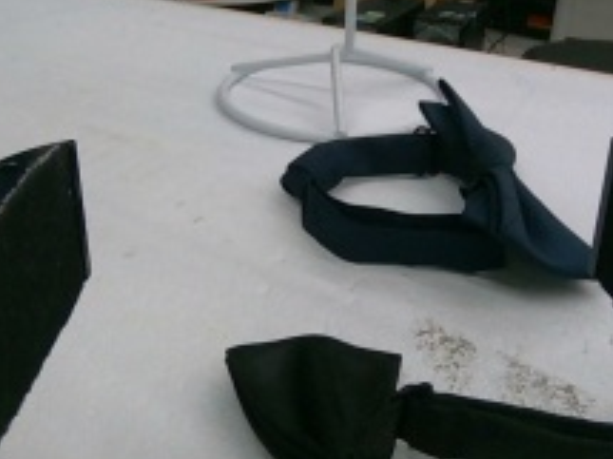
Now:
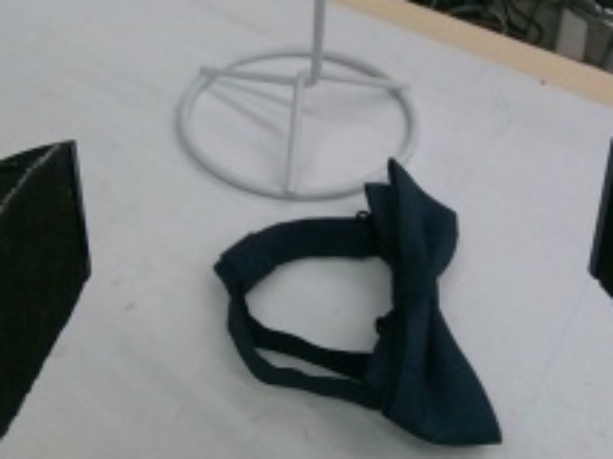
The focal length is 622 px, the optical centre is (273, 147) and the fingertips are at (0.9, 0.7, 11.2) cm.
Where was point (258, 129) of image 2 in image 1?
[298, 105]
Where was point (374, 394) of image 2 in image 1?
[478, 236]
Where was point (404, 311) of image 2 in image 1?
[490, 172]
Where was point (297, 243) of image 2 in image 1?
[361, 158]
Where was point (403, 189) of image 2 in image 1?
[460, 104]
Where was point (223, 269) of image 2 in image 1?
[294, 174]
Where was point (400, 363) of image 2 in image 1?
[499, 203]
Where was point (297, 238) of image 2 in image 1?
[360, 153]
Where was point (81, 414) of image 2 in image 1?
[165, 294]
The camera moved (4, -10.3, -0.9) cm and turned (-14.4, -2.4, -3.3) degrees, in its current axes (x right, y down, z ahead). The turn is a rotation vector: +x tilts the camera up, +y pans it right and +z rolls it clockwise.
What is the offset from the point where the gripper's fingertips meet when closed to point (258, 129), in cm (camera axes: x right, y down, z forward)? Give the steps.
Same point in image 1: (298, 105)
Lens distortion: small
Without the rotation = (298, 105) rotated by (14.4, 2.4, 3.3) degrees = (333, -56)
Parallax in y = -56 - 129 = -185 px
Pixels from centre = -56 - 147 = -203 px
Depth = (focal length × move down - pixels from centre × move ahead) / parallax = (622 × (-10.3) - (-203) × (-0.9)) / (-185) = (-6406.6 - 182.7) / (-185) = -6589.3 / (-185) = 35.6 cm
Right of the camera = (x - centre x) × depth / focal length = (258 - 273) × 35.6 / 622 = -0.9 cm
Down from the camera = (y - centre y) × depth / focal length = (129 - 147) × 35.6 / 622 = -1.0 cm
From the fingertips = (right, down, depth) - fingertips = (-0.9, -1.0, 35.6) - (0.9, 0.7, 11.2) = (-1.8, -1.7, 24.4) cm
Would the fingertips close on that exact spot? no
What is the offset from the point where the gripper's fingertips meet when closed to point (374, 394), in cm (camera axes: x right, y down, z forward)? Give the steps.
Same point in image 1: (478, 236)
Lens distortion: small
Without the rotation = (478, 236) rotated by (14.4, 2.4, 3.3) degrees = (505, 92)
Parallax in y = 92 - 394 = -302 px
Pixels from centre = 92 - 147 = -55 px
Depth = (focal length × move down - pixels from centre × move ahead) / parallax = (622 × (-10.3) - (-55) × (-0.9)) / (-302) = (-6406.6 - 49.5) / (-302) = -6456.1 / (-302) = 21.4 cm
Right of the camera = (x - centre x) × depth / focal length = (374 - 273) × 21.4 / 622 = 3.5 cm
Down from the camera = (y - centre y) × depth / focal length = (394 - 147) × 21.4 / 622 = 8.5 cm
From the fingertips = (right, down, depth) - fingertips = (3.5, 8.5, 21.4) - (0.9, 0.7, 11.2) = (2.6, 7.8, 10.2) cm
Would the fingertips close on that exact spot? no
